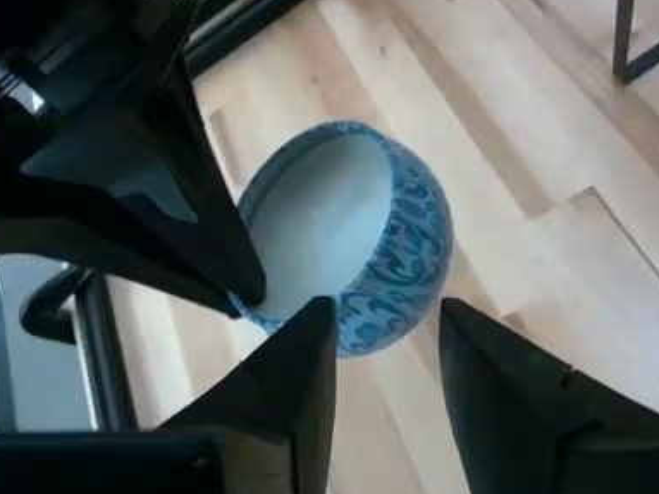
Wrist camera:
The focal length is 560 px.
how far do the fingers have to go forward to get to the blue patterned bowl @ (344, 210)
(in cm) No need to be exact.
I'd say 4 centimetres.
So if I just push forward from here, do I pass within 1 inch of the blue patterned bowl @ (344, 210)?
yes
